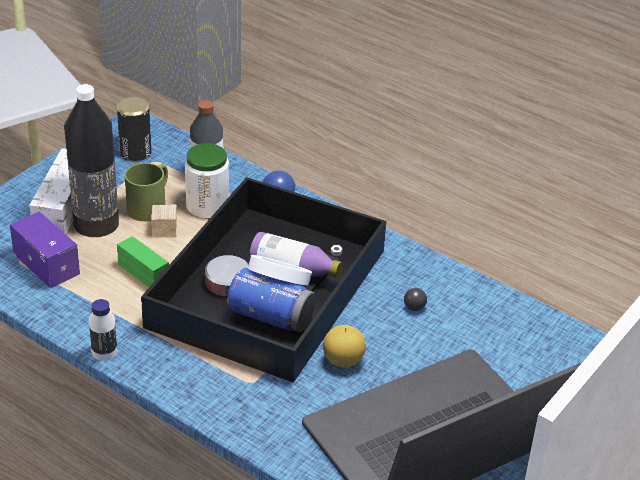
Distance of the can at (x=222, y=273) from the lens?
a) 8.0 feet
b) 5.1 feet
c) 3.3 feet

a

How far away does the bottle at (x=102, y=331) sit from the point where this was shot?
a) 4.7 feet
b) 7.4 feet

b

If I'm looking through this camera, how far away is the mug at (x=145, y=189)?
a) 14.4 feet
b) 8.4 feet
c) 24.6 feet

b

